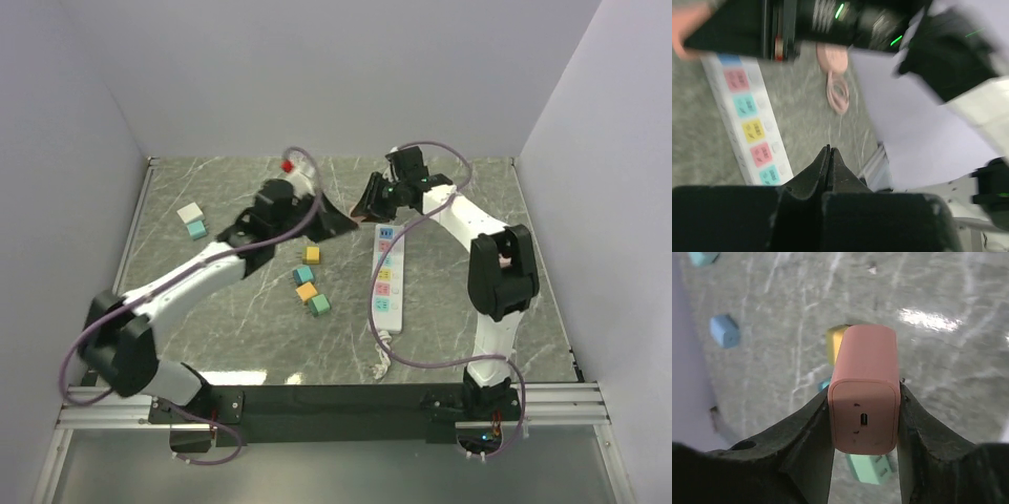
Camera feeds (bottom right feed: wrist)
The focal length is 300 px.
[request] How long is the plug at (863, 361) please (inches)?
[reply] About 2.4 in.
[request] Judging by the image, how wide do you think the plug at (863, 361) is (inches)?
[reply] About 1.0 in.
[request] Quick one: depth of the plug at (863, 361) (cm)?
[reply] About 11.9 cm.
